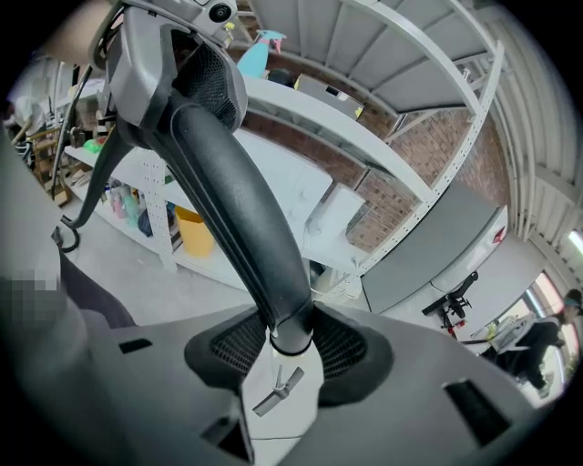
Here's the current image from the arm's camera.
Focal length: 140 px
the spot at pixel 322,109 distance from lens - 0.260 m
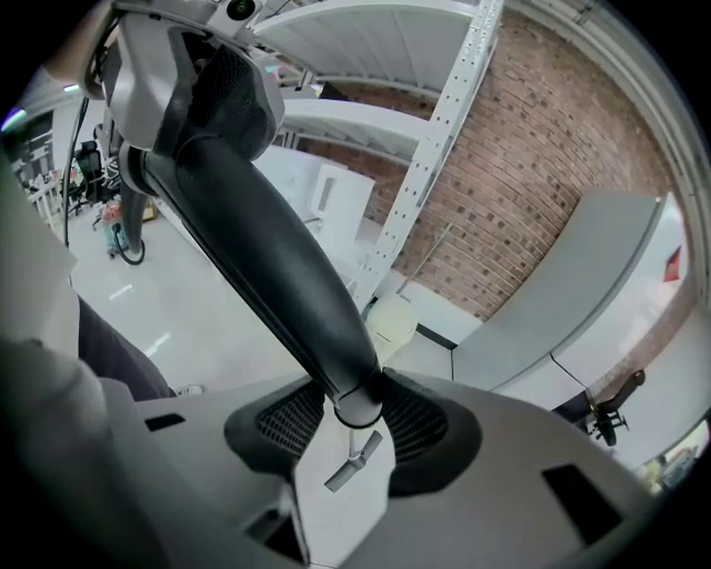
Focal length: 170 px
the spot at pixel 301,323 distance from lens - 0.060 m
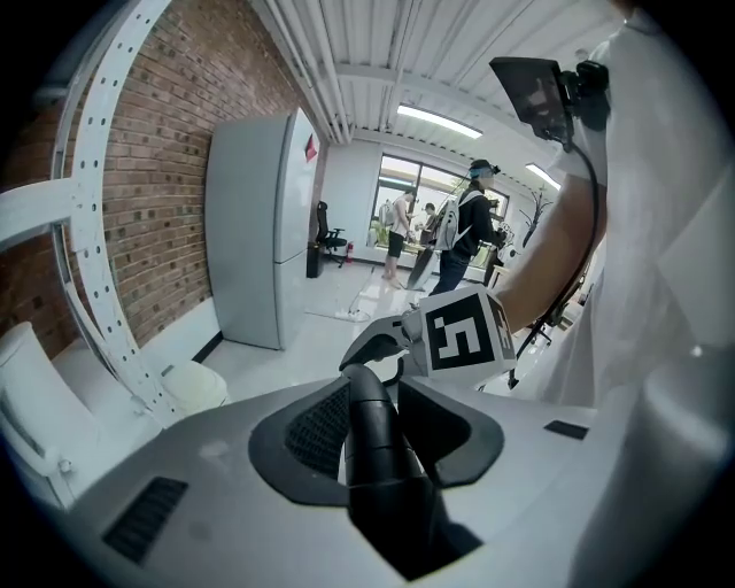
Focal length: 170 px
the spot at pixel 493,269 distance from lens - 2.970 m
